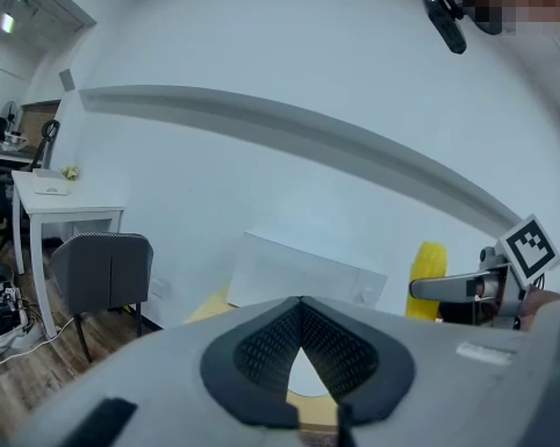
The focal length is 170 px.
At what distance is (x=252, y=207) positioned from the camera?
82.9cm

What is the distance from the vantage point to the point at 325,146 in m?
0.759

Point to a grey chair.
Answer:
(99, 267)

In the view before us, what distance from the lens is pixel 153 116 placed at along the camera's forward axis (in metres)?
0.868

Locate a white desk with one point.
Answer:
(57, 194)

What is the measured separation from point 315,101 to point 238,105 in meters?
0.393

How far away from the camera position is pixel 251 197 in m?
0.826

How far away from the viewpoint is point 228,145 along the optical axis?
2.688 ft

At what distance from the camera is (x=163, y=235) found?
0.914m

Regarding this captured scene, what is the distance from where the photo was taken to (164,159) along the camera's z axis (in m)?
0.875

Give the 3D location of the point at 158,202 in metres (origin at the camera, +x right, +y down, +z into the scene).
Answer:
(-0.696, -0.112, 0.901)

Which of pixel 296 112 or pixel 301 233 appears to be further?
pixel 301 233

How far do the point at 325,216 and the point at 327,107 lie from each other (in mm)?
472

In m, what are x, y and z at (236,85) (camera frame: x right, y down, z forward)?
(-0.201, -0.600, 0.632)

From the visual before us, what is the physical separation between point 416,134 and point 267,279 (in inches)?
31.52

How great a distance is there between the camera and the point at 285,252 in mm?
489

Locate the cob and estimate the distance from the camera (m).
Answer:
[428, 260], 0.181 m

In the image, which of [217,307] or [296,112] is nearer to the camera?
[217,307]

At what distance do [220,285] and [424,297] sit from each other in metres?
0.906

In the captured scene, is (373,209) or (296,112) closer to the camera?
(296,112)
